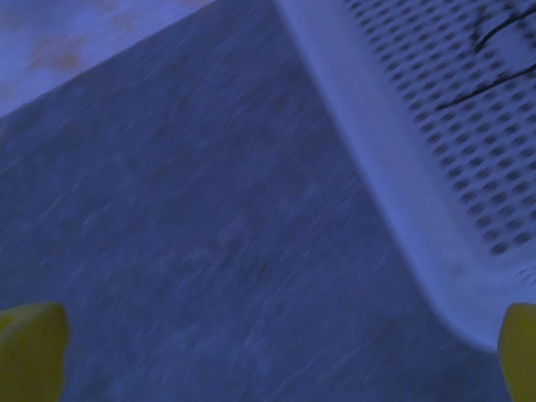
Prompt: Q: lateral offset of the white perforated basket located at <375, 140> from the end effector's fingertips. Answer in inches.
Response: 1.9 inches to the right

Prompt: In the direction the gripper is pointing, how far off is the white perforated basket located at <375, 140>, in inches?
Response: 6.1 inches

